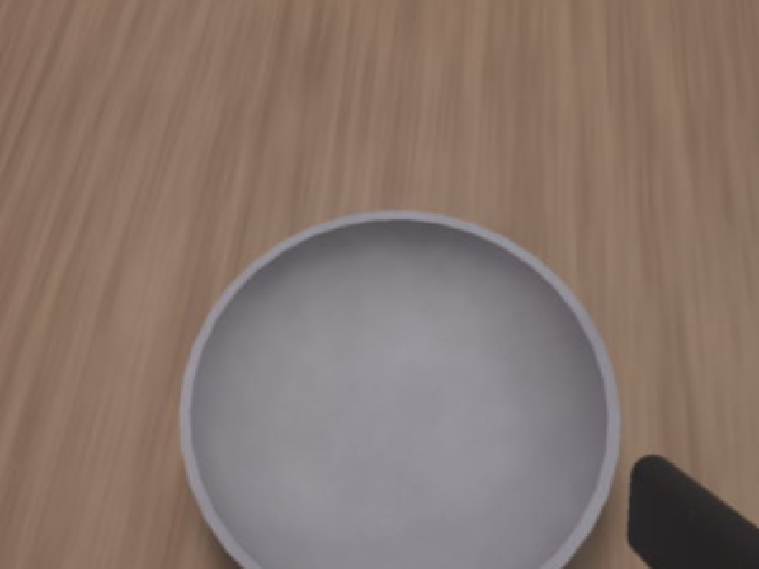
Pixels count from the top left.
Ignoring sideways offset, the bowl at <400, 421> is ahead of the fingertips along the gripper's axis by 10.3 centimetres.
The sideways and vertical offset from the gripper's axis to the point at <352, 340> is 1.7 centimetres right and 0.2 centimetres up.
The off-center distance of the bowl at <400, 421> from the gripper centerline is 3.1 centimetres right.
Moving straight along its axis, the tool tip reaches the level of the point at <352, 340> after 12.0 centimetres.
